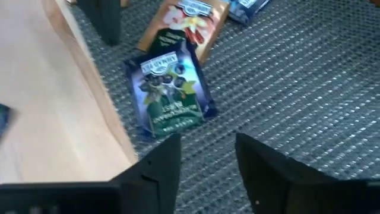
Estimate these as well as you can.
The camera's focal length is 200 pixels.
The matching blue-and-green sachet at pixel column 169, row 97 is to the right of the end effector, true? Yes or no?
no

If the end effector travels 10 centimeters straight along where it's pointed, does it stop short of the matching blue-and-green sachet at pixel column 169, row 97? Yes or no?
no

